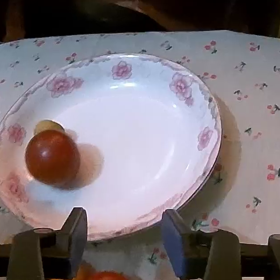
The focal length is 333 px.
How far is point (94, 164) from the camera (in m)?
0.27
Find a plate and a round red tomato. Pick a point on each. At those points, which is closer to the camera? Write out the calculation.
Plate: pixel (159, 107), depth ~ 29.1 cm
Round red tomato: pixel (53, 159), depth ~ 23.8 cm
Depths: 23.8 < 29.1
Closer to the camera: round red tomato
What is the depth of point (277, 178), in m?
0.24
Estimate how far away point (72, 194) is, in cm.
25.3
